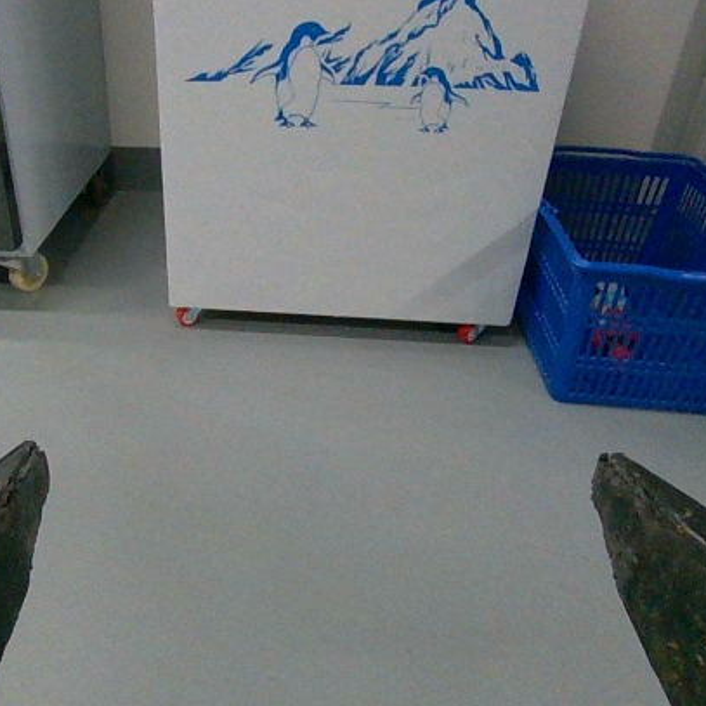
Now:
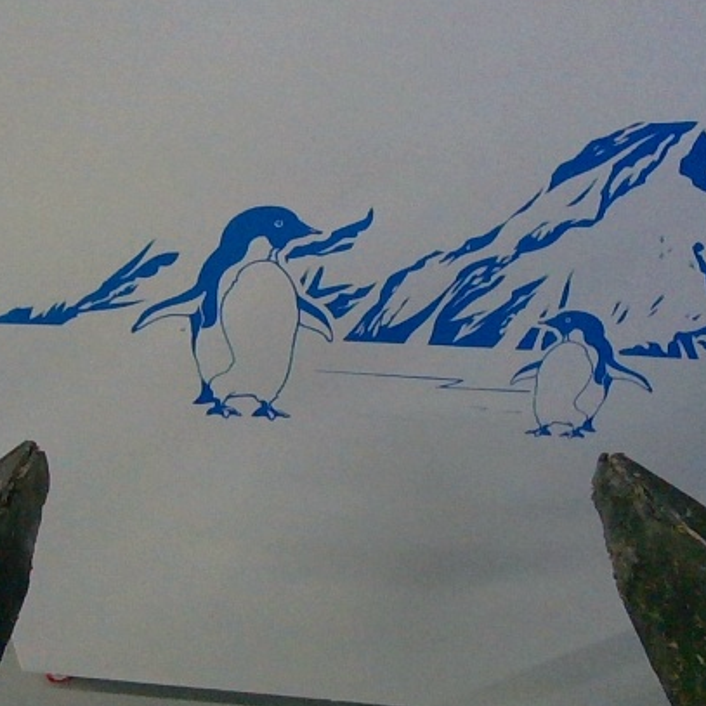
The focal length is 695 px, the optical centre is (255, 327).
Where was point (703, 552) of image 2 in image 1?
on the gripper
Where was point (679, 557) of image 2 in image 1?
on the gripper
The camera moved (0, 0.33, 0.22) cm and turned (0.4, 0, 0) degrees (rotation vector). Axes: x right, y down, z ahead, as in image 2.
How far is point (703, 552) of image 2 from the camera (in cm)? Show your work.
Same point in image 1: it moves with the camera, so can't triangulate
Depth ~ 7.8 cm
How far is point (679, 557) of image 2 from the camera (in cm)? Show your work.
Same point in image 1: it moves with the camera, so can't triangulate
Depth ~ 8.2 cm
